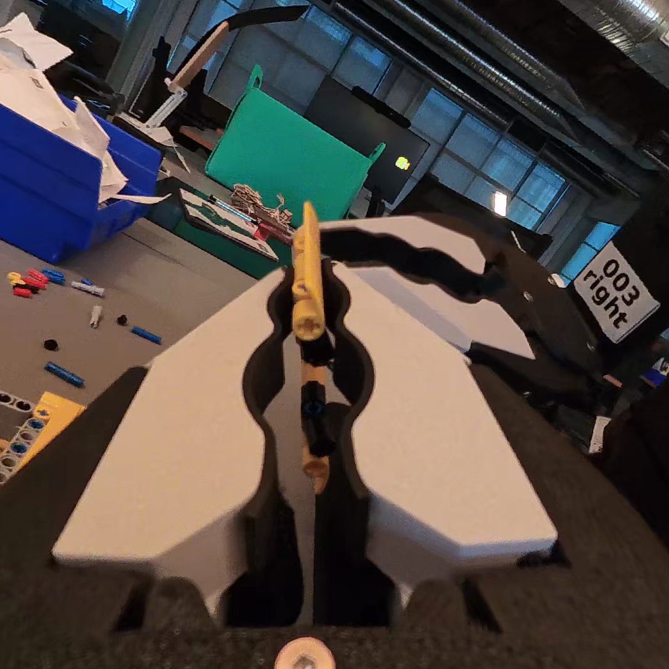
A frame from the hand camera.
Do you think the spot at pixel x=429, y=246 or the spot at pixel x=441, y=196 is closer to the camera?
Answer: spot at pixel x=429, y=246
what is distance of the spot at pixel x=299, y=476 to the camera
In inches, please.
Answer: 14.1
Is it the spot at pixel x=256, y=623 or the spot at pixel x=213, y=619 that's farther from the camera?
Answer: spot at pixel x=256, y=623
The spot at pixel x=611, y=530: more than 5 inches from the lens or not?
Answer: no
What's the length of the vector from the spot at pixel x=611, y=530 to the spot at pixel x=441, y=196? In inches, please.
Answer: 55.8
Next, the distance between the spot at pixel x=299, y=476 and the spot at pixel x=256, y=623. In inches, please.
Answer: 5.1
